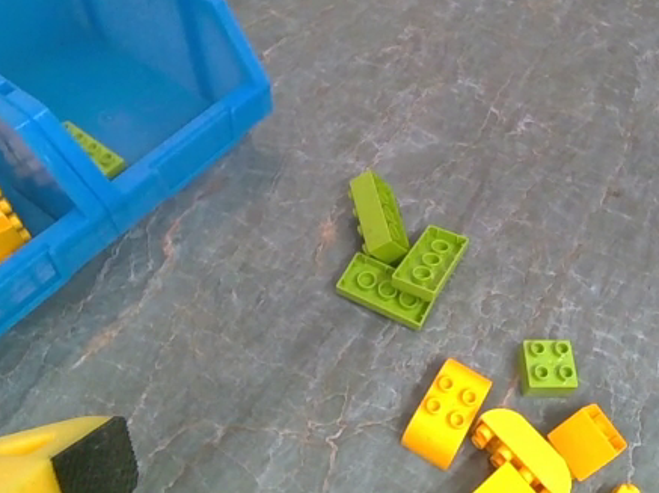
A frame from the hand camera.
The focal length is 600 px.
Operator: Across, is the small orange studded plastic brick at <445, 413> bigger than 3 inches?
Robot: no
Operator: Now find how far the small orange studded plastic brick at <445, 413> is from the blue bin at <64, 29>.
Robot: 18.5 inches
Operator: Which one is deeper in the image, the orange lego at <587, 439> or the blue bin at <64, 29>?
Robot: the blue bin
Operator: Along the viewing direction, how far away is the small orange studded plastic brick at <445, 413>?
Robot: 13.9 inches
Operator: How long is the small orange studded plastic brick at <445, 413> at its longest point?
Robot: 2.3 inches
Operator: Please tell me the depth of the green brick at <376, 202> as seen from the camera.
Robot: 16.5 inches
